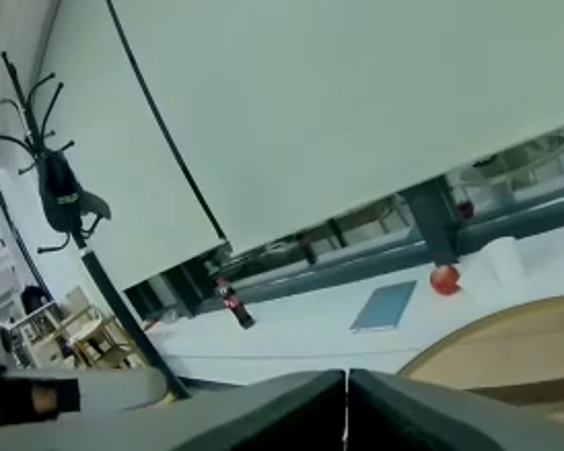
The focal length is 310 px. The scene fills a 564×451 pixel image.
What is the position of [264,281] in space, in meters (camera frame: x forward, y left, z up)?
(1.712, 0.099, -0.302)

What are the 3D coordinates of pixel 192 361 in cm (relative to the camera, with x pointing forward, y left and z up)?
(168.9, 51.6, -74.7)

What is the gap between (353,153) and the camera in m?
0.85

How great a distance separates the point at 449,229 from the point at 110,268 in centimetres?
248.9

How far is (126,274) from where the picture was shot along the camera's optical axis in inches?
88.68

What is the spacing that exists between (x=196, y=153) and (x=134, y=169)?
530mm

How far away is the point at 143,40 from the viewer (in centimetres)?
118.8

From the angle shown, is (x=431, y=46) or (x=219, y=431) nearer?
(x=219, y=431)

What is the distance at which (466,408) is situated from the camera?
0.07 meters

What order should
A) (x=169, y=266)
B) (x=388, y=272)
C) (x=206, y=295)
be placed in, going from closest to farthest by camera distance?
(x=388, y=272) < (x=169, y=266) < (x=206, y=295)

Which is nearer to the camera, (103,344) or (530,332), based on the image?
(530,332)

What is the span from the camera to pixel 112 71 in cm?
139.6

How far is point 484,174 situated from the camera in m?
1.09

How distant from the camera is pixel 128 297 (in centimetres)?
266.9

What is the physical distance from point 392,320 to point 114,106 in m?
1.58

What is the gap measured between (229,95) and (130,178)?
2.893 feet

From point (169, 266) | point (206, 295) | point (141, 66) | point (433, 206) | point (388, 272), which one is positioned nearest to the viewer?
point (433, 206)

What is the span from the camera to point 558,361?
0.38 meters

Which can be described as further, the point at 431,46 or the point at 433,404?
the point at 431,46

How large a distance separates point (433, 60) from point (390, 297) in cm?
66.1

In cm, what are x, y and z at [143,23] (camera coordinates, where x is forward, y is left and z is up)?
(115.6, 60.5, 81.6)

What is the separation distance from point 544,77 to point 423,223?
50.7cm

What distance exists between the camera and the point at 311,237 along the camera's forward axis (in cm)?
174.6
